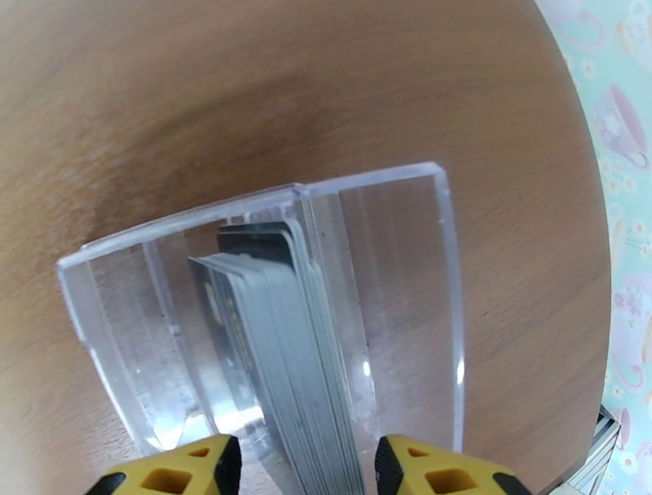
* **camera range to point 65,431:** 12.5 centimetres
* **point 178,26 depth value:** 10.1 centimetres
* **sensor-to-point 523,187 distance:** 14.3 centimetres
* **depth reading for point 465,449:** 17.2 centimetres
* **distance from point 178,26 to point 89,269:** 10.5 centimetres
* **point 363,18 depth estimate:** 11.4 centimetres
* **point 89,269 range from camera:** 11.5 centimetres
* **lens-to-point 513,396 distance:** 17.0 centimetres
